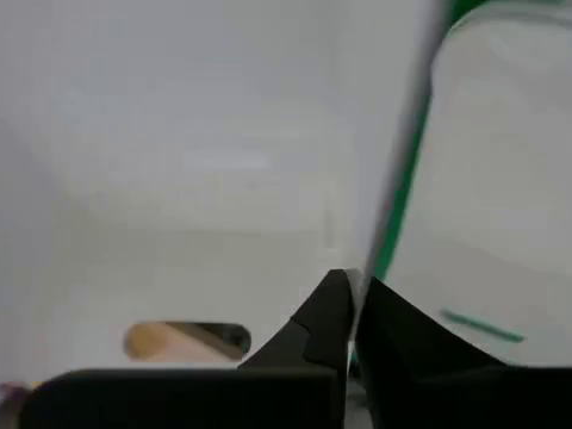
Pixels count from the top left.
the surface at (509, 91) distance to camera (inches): 8
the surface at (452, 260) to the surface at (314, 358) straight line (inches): 10
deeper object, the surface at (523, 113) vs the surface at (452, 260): surface at (452, 260)
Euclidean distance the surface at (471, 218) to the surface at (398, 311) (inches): 8
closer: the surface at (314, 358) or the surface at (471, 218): surface at (314, 358)
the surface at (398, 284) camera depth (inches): 12
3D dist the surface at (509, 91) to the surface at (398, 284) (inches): 7
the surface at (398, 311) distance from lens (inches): 3
